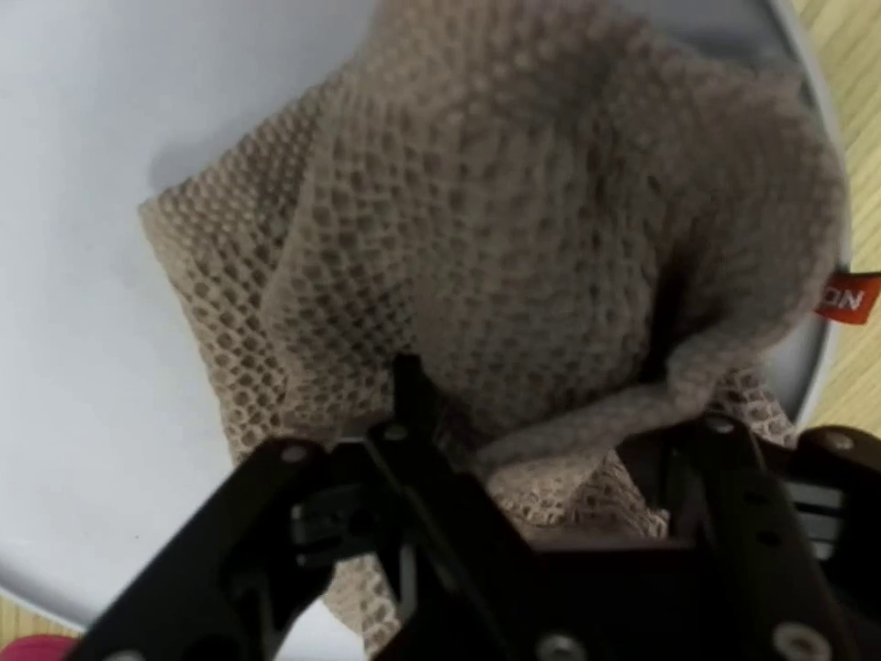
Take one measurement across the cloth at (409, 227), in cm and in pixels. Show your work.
True size ~ 12.6 cm
Edge pixels: (196, 175), (796, 322)
Size in the image = sqrt((796 - 196)**2 + (322 - 175)**2) = 618 px
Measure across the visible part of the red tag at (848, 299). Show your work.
True size ~ 1.2 cm
Edge pixels: (839, 322), (859, 273)
Size in the image = sqrt((859 - 839)**2 + (322 - 273)**2) = 53 px
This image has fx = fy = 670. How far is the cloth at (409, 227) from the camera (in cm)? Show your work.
Depth = focal length * true size / size in the image = 670 * 12.6 / 618 = 13.7 cm
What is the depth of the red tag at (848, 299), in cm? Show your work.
Depth = focal length * true size / size in the image = 670 * 1.2 / 53 = 15.2 cm
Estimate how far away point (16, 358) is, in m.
0.185
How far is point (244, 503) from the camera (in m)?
0.104
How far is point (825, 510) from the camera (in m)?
0.116
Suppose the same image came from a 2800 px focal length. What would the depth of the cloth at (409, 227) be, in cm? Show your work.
Depth = focal length * true size / size in the image = 2800 * 12.6 / 618 = 57.1 cm
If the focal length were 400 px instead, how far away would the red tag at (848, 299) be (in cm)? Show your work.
Depth = focal length * true size / size in the image = 400 * 1.2 / 53 = 9.1 cm
